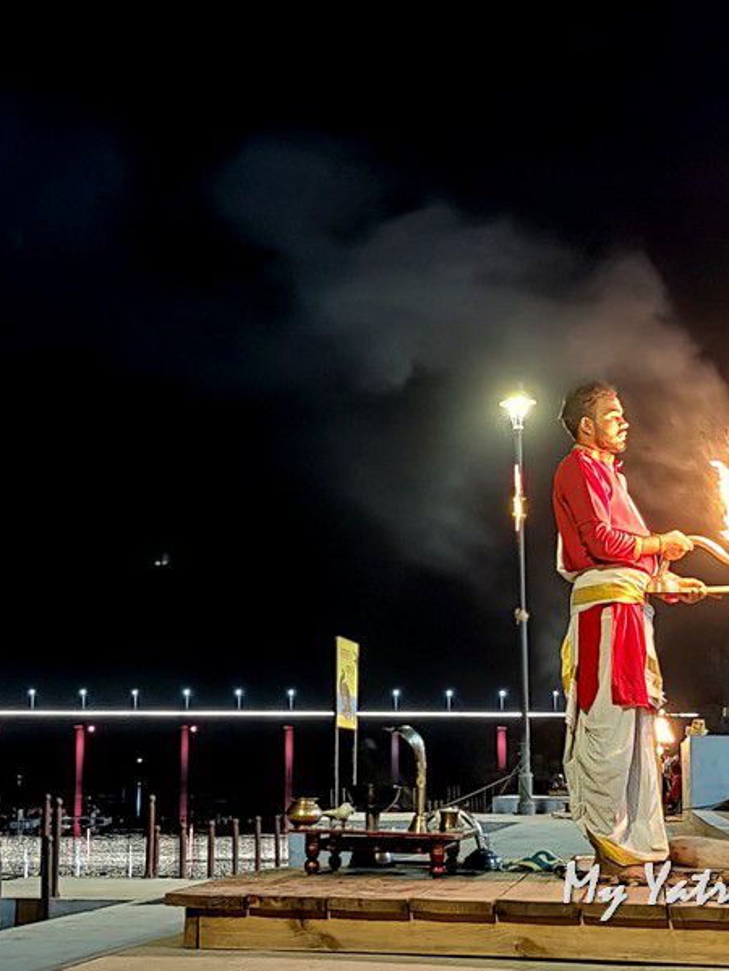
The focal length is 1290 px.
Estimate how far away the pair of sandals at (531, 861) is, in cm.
758.6
